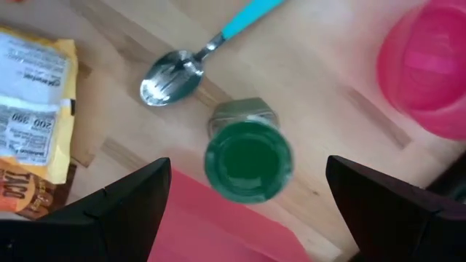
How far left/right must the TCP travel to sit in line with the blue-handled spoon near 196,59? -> Lining my fingers up with the blue-handled spoon near 196,59 takes a sideways move of 0.041 metres left.
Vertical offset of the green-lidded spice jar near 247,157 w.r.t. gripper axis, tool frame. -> The gripper's vertical error to the green-lidded spice jar near 247,157, expressed in its own frame, is 0.001 metres up.
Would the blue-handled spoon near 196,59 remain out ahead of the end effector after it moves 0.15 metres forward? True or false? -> False
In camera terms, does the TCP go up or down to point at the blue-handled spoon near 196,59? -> To line up on the blue-handled spoon near 196,59, the camera view shows the gripper should go up.
